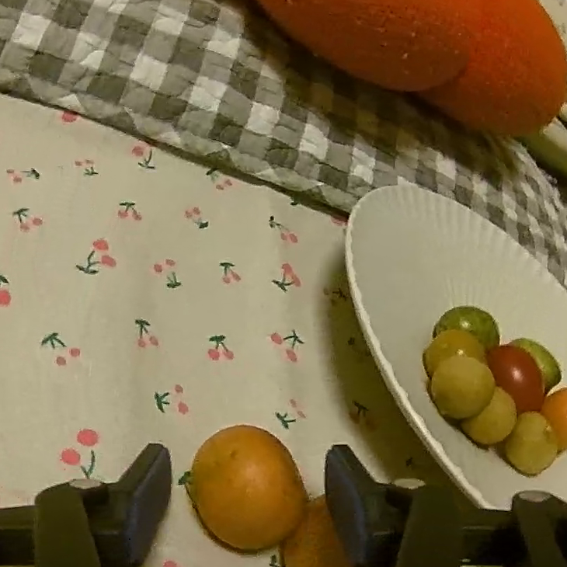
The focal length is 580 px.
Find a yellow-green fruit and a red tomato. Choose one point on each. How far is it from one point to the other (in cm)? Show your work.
Yellow-green fruit: pixel (460, 387), depth ≈ 22.2 cm
Red tomato: pixel (513, 366), depth ≈ 25.3 cm
Difference in the image plane ≈ 3.9 cm
Depth difference = 25.3 - 22.2 = 3.1 cm
Total distance = √(difference in the image plane² + depth difference²) = √(3.9² + 3.1²) = 5.0 cm
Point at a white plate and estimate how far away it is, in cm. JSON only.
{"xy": [422, 254], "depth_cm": 28.9}
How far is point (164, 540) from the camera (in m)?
0.157
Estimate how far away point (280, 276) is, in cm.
25.4
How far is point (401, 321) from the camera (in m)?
0.255
